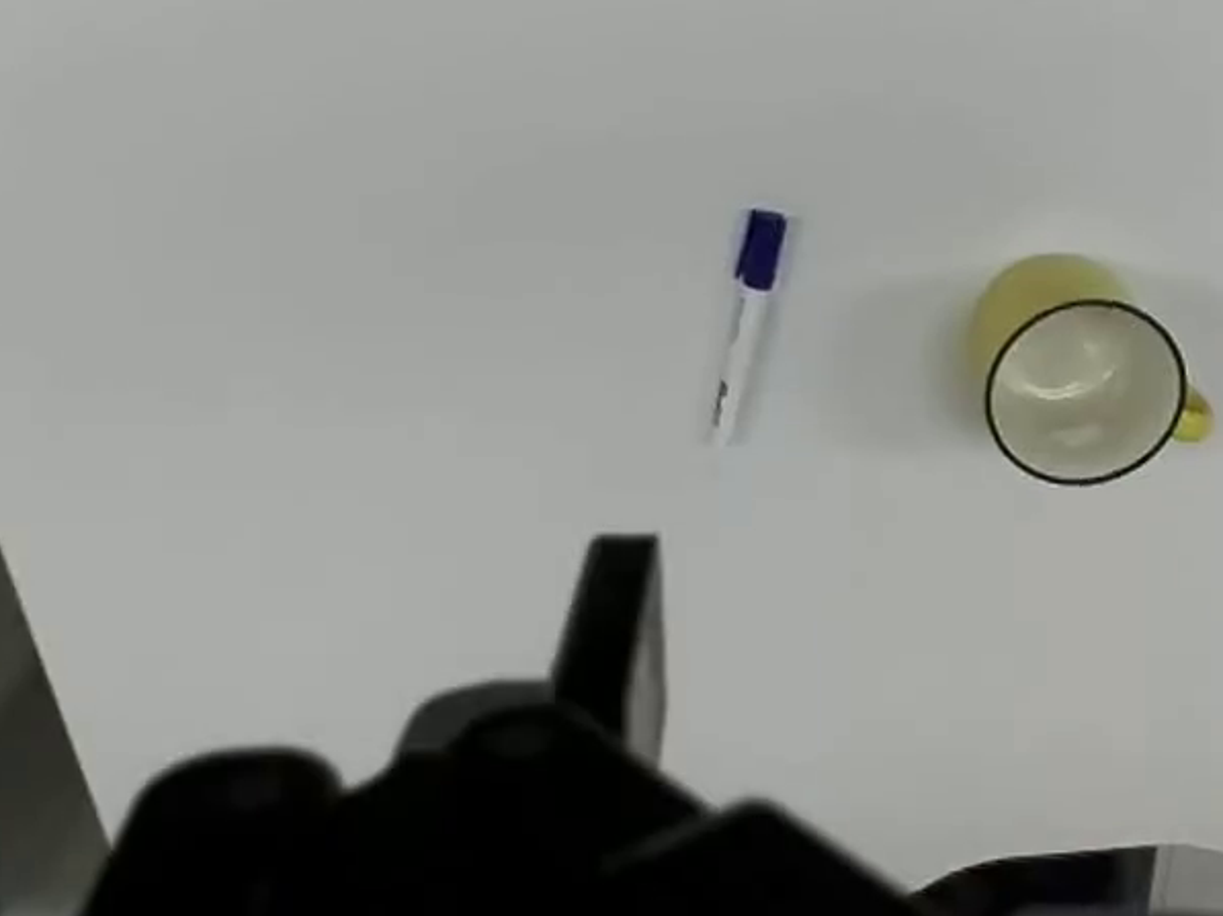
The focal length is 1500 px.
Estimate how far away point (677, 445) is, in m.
0.819
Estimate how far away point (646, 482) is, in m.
0.829
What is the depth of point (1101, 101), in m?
0.740
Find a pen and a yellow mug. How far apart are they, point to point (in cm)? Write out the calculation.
Pen: at (761, 246), depth ≈ 76.0 cm
Yellow mug: at (1088, 400), depth ≈ 79.3 cm
Difference in the image plane ≈ 18.9 cm
Depth difference = 79.3 − 76.0 = 3.3 cm
Distance = √(difference in the image plane² + depth difference²) = √(18.9² + 3.3²) = 19.2 cm
